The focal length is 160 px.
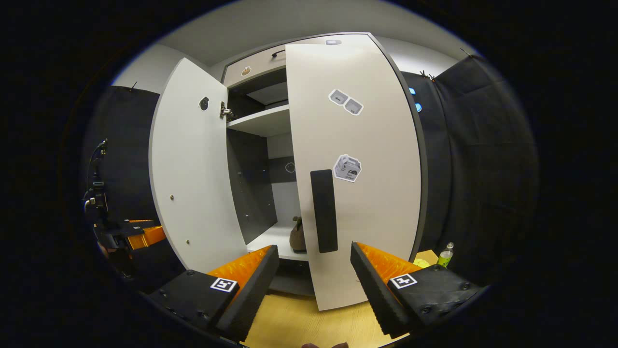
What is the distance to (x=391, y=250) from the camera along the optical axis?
286mm

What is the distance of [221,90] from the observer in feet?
1.158

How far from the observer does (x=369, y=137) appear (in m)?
0.269

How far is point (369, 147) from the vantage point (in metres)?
0.271

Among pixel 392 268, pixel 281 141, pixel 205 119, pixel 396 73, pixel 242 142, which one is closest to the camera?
pixel 392 268

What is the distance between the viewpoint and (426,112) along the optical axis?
738mm

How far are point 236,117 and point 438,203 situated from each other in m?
1.248

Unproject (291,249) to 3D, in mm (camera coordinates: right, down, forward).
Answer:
(-59, 253, 436)

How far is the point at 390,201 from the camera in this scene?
0.914ft

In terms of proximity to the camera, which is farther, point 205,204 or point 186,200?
point 205,204

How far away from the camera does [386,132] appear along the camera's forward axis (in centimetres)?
26.6

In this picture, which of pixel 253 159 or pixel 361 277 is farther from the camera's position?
pixel 253 159

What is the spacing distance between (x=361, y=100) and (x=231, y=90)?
0.420 metres

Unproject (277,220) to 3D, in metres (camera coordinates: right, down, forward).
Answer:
(-0.157, 0.237, 0.718)

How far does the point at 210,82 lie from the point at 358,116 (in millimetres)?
425

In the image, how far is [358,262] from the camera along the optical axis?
0.109 metres

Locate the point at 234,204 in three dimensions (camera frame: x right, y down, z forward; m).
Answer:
(-0.233, 0.095, 0.435)

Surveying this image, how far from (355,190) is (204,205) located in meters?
0.348

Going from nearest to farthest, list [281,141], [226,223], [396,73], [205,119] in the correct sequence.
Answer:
[396,73] < [205,119] < [226,223] < [281,141]

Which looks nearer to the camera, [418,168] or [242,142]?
[418,168]

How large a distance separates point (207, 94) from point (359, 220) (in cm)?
52.4

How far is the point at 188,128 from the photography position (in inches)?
10.20

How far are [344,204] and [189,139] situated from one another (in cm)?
38.0
